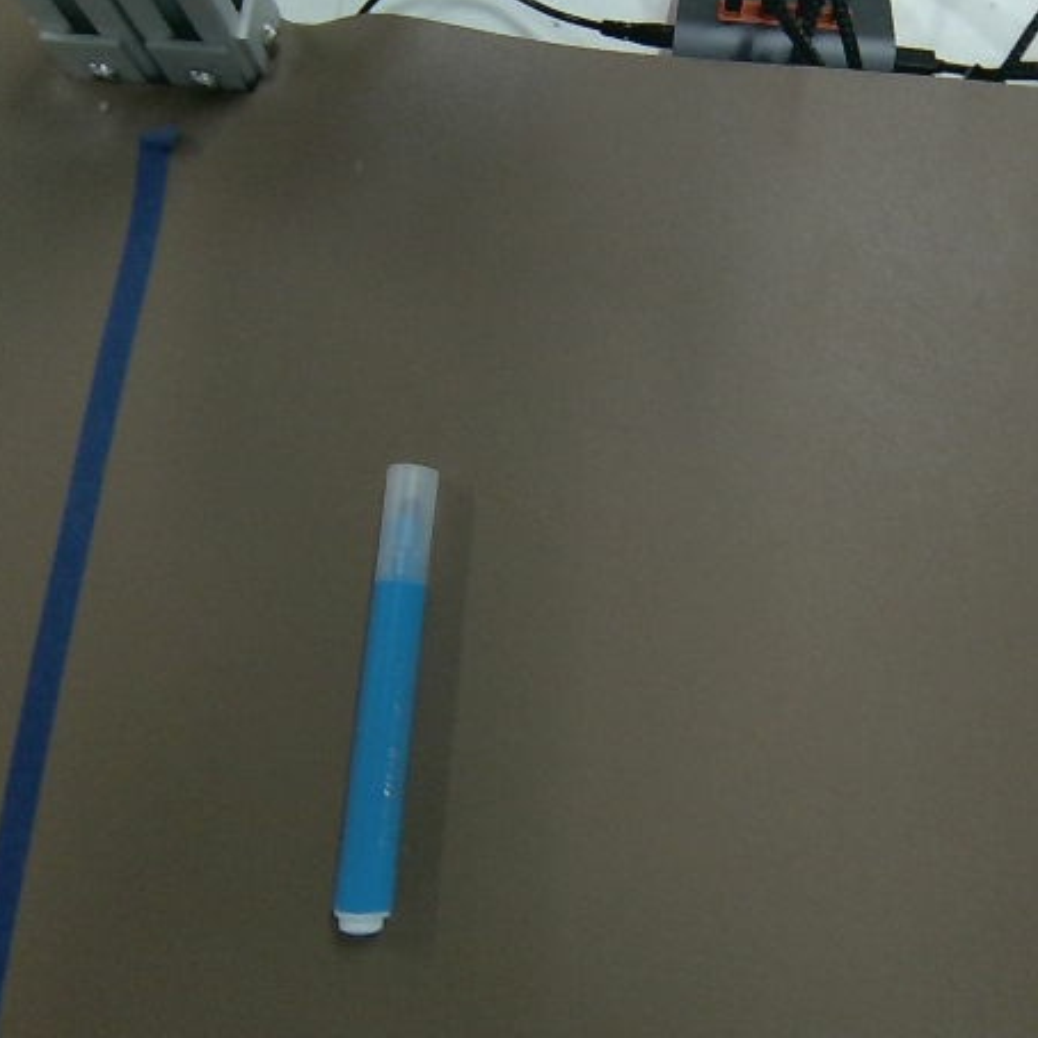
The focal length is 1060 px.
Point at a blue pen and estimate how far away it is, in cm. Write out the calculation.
Position in the image: (401, 579)
Opposite edges: (361, 933), (410, 464)
Apparent size = √((410 - 361)² + (933 - 464)²) = 472 px
Actual size ≈ 13.2 cm
Depth = focal length · actual size / apparent size = 1060 · 13.2 / 472 = 29.6 cm
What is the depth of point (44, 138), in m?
0.350
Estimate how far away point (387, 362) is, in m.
0.336
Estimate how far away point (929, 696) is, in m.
0.315
